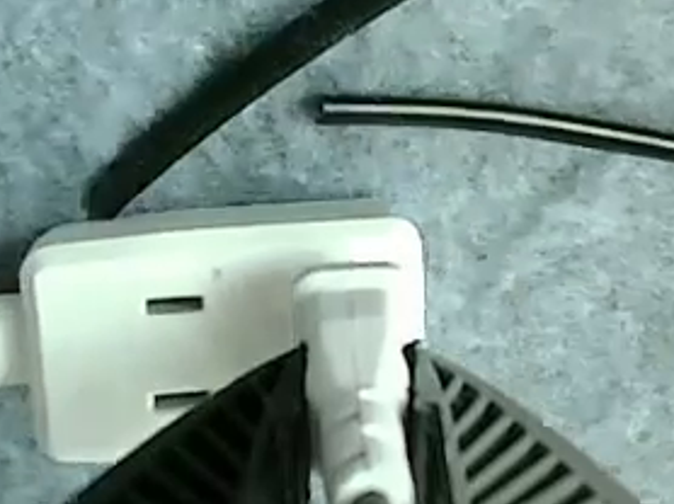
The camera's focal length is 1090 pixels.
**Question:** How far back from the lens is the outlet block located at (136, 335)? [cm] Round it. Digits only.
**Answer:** 14

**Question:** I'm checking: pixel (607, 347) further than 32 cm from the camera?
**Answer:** No

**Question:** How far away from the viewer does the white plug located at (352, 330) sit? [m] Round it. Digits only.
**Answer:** 0.13

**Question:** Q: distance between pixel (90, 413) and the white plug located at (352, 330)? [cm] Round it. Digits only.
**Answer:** 4

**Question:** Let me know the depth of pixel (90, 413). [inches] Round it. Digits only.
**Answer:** 6

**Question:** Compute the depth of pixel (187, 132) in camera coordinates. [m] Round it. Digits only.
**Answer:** 0.14

